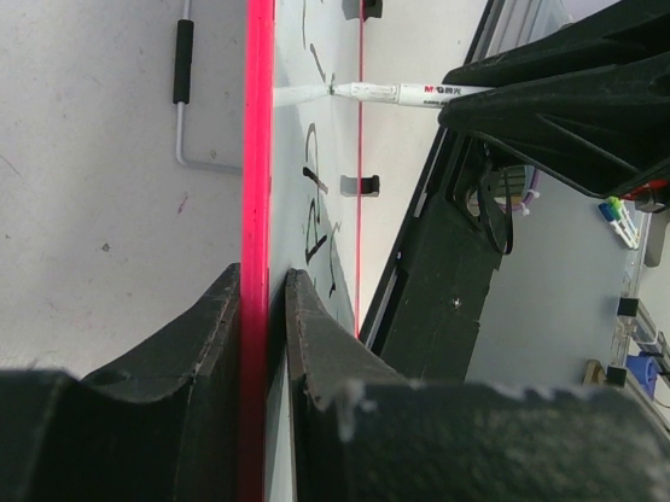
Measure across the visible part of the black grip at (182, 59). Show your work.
Actual span ~ 5.3 cm
Opposite edges: (180, 102), (185, 20)
Span in the image = sqrt((185 - 180)**2 + (102 - 20)**2) = 82 px
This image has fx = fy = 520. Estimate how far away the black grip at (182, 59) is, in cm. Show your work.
Depth = focal length * actual span / span in the image = 520 * 5.3 / 82 = 33.6 cm
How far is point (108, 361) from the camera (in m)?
0.299
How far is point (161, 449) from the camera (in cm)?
5.1
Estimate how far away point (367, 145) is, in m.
0.448
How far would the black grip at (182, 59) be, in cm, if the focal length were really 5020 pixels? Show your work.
Depth = focal length * actual span / span in the image = 5020 * 5.3 / 82 = 324.5 cm
